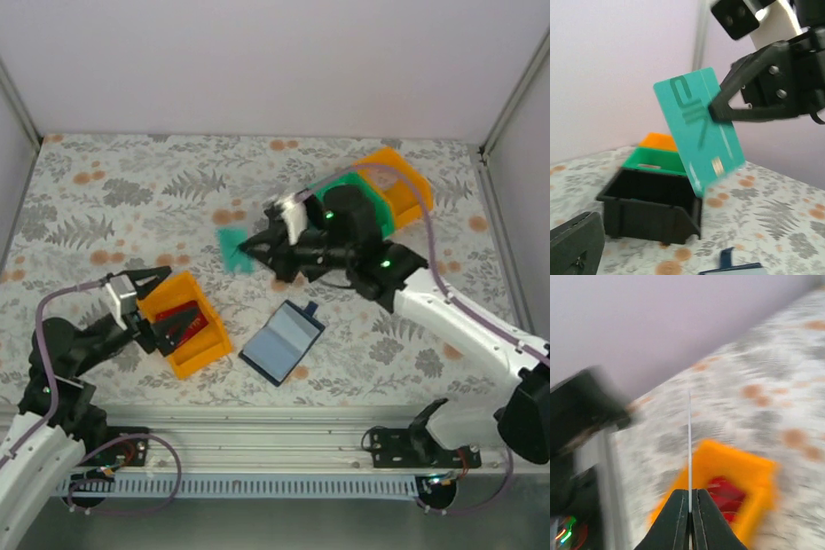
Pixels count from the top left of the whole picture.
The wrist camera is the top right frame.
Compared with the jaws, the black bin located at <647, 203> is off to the left.
